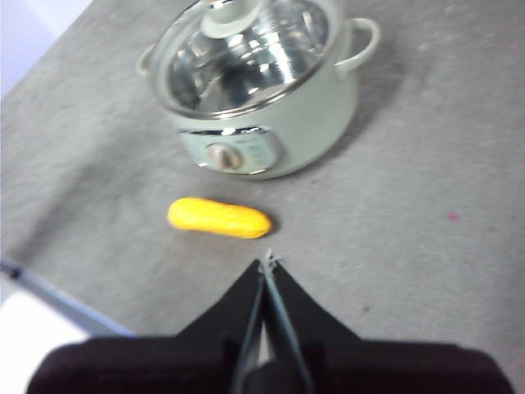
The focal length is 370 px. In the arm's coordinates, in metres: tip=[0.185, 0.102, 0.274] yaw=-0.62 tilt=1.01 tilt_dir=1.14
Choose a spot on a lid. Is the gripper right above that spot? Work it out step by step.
Lid: pixel (230, 57)
Going straight down, the gripper lands at: (347, 380)
Error right in the picture ~ -0.102 m
Error up in the picture ~ 0.389 m
Picture right, in the arm's axes = (cos(yaw), sin(yaw)) = (cos(-0.62), sin(-0.62)) = (0.814, -0.581)
Picture up, in the arm's axes = (-sin(yaw), cos(yaw)) = (0.581, 0.814)
Move = error right * picture right + error up * picture up = -0.102 * (0.814, -0.581) + 0.389 * (0.581, 0.814) = (0.143, 0.376) m
Goal = tip + move = (0.185, 0.102) + (0.143, 0.376) = (0.328, 0.478) m
Distance to move = sqrt(0.143**2 + 0.376**2) = 0.402 m
Lined up (within 0.02 m)? 0.402 >= 0.02, so no
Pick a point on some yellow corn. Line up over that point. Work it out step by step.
Yellow corn: pixel (190, 213)
Going straight down, the gripper lands at: (347, 380)
Error right in the picture ~ -0.162 m
Error up in the picture ~ 0.183 m
Picture right, in the arm's axes = (cos(yaw), sin(yaw)) = (cos(-0.62), sin(-0.62)) = (0.814, -0.581)
Picture up, in the arm's axes = (-sin(yaw), cos(yaw)) = (0.581, 0.814)
Move = error right * picture right + error up * picture up = -0.162 * (0.814, -0.581) + 0.183 * (0.581, 0.814) = (-0.026, 0.243) m
Goal = tip + move = (0.185, 0.102) + (-0.026, 0.243) = (0.159, 0.345) m
Distance to move = sqrt((-0.026)**2 + 0.243**2) = 0.244 m
Lined up before the move (within 0.02 m)? 0.244 >= 0.02, so no
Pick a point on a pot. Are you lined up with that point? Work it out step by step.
Pot: pixel (254, 78)
Going straight down, the gripper lands at: (347, 380)
Error right in the picture ~ -0.078 m
Error up in the picture ~ 0.376 m
Picture right, in the arm's axes = (cos(yaw), sin(yaw)) = (cos(-0.62), sin(-0.62)) = (0.814, -0.581)
Picture up, in the arm's axes = (-sin(yaw), cos(yaw)) = (0.581, 0.814)
Move = error right * picture right + error up * picture up = -0.078 * (0.814, -0.581) + 0.376 * (0.581, 0.814) = (0.155, 0.351) m
Goal = tip + move = (0.185, 0.102) + (0.155, 0.351) = (0.340, 0.453) m
Distance to move = sqrt(0.155**2 + 0.351**2) = 0.384 m
Lined up (within 0.02 m)? 0.384 >= 0.02, so no
